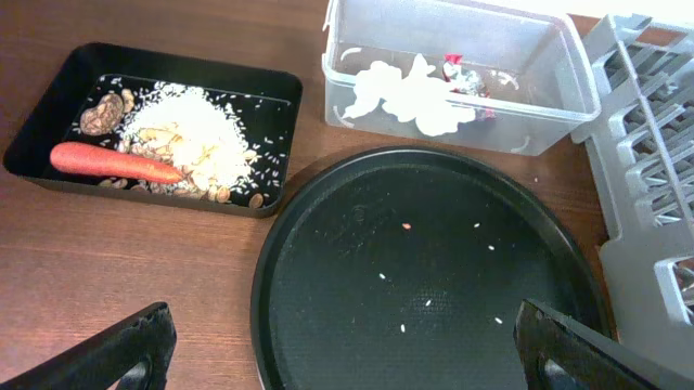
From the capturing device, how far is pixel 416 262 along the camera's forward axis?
38.2 cm

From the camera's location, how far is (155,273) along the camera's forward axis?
13.53 inches

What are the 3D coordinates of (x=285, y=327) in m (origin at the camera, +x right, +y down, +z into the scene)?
(-0.059, 0.125, 0.335)

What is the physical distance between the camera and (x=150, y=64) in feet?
1.410

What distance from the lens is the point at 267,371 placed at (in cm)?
30.6

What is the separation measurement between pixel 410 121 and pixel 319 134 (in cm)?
11.4

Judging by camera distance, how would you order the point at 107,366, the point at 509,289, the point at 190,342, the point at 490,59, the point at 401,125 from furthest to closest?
the point at 490,59, the point at 401,125, the point at 509,289, the point at 190,342, the point at 107,366

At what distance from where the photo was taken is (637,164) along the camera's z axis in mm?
399

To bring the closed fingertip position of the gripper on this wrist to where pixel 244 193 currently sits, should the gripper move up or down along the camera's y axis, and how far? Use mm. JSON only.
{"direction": "up", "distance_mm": 38}

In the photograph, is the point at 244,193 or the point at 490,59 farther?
the point at 490,59

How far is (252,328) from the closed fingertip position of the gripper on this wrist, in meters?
0.255

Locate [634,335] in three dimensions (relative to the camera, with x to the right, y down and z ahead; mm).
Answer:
(297, 143, 361)

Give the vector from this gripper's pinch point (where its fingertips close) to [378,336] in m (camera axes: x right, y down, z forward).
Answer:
(0.031, 0.102, 0.248)

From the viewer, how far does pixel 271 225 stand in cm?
38.1

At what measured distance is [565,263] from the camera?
0.403 metres

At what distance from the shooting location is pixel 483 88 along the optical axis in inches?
18.66

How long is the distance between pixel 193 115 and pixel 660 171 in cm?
53.4

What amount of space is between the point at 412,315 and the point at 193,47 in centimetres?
45.0

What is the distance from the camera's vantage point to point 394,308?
357mm

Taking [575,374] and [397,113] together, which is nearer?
[575,374]

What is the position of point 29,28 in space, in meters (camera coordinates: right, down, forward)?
(-0.421, -0.223, 0.462)

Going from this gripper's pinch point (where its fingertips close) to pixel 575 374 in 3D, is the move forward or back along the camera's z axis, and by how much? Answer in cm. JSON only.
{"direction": "back", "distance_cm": 2.2}

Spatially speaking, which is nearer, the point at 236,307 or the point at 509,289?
the point at 236,307

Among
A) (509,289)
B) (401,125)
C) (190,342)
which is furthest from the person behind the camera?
(401,125)

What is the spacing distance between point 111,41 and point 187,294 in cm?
37.0

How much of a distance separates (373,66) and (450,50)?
0.144 meters

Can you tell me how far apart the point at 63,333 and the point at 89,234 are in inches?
3.67
